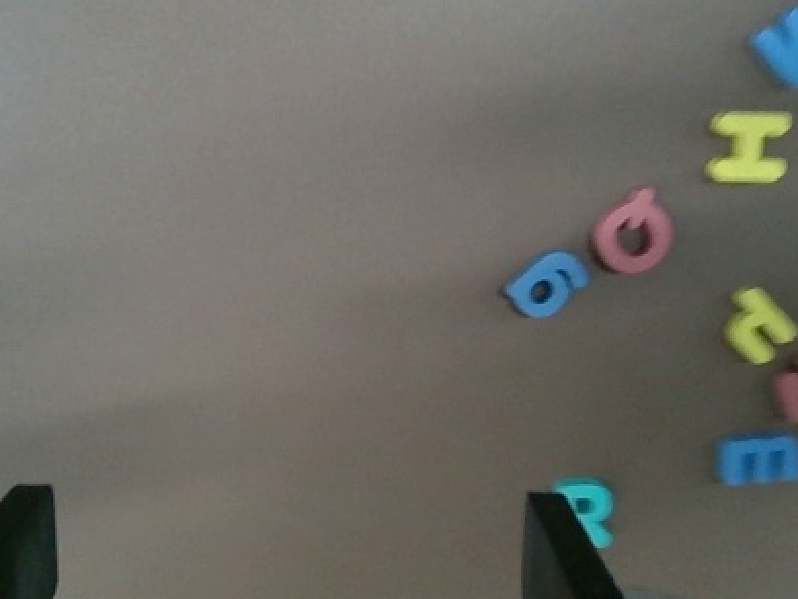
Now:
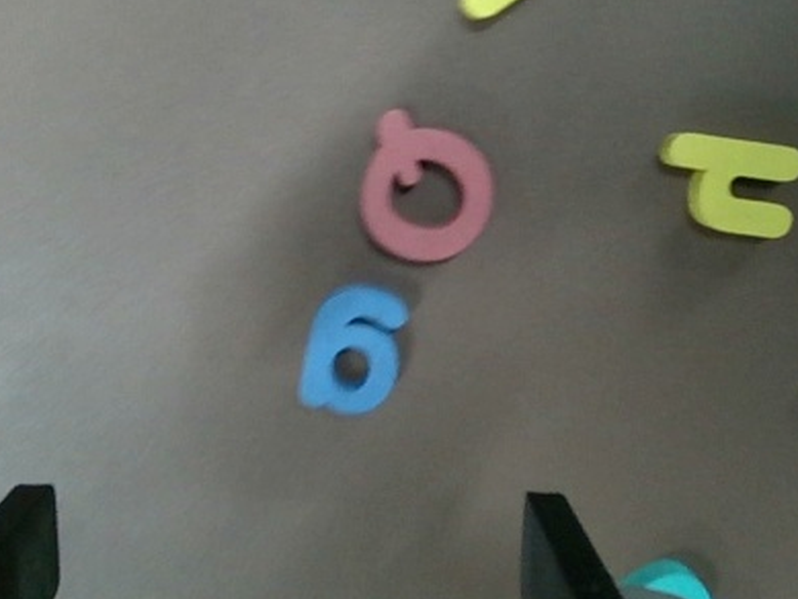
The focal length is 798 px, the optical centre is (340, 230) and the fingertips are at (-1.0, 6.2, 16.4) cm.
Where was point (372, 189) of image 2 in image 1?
[615, 218]
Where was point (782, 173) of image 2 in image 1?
[780, 337]
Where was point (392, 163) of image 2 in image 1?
[630, 213]
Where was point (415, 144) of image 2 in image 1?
[646, 211]
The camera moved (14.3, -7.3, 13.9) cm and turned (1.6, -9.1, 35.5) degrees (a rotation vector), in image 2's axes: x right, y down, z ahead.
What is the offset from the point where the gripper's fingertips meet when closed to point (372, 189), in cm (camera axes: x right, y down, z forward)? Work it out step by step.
In image 1: (615, 218)
Lens distortion: small
With the camera's turn undone = (615, 218) rotated by (-1.6, 9.1, -35.5) degrees = (700, 32)
Parallax in x = 700 - 372 = 328 px
Pixels from centre = 700 - 340 = 360 px
Depth = (focal length * move right - pixels from centre * move ahead) / parallax = (798 * 14.3 - 360 * 13.9) / 328 = (11411.4 - 5004) / 328 = 6407.4 / 328 = 19.5 cm
Right of the camera = (x - centre x) * depth / focal length = (372 - 340) * 19.5 / 798 = 0.8 cm
Down from the camera = (y - centre y) * depth / focal length = (189 - 230) * 19.5 / 798 = -1.0 cm
Offset = (right, down, depth) - fingertips = (0.8, -1.0, 19.5) - (-1.0, 6.2, 16.4) = (1.8, -7.2, 3.1) cm
Between the fingers? no
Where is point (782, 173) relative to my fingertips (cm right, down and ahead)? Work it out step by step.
In image 1: (780, 337)
Lens distortion: small
With the camera's turn undone = (780, 337) rotated by (-1.6, 9.1, -35.5) degrees = (939, 24)
Parallax in x = 939 - 782 = 157 px
Pixels from centre = 939 - 340 = 599 px
Depth = (focal length * move right - pixels from centre * move ahead) / parallax = (798 * 14.3 - 599 * 13.9) / 157 = (11411.4 - 8326.1) / 157 = 3085.3 / 157 = 19.7 cm
Right of the camera = (x - centre x) * depth / focal length = (782 - 340) * 19.7 / 798 = 10.9 cm
Down from the camera = (y - centre y) * depth / focal length = (173 - 230) * 19.7 / 798 = -1.4 cm
Offset = (right, down, depth) - fingertips = (10.9, -1.4, 19.7) - (-1.0, 6.2, 16.4) = (11.9, -7.6, 3.3) cm
Between the fingers? no
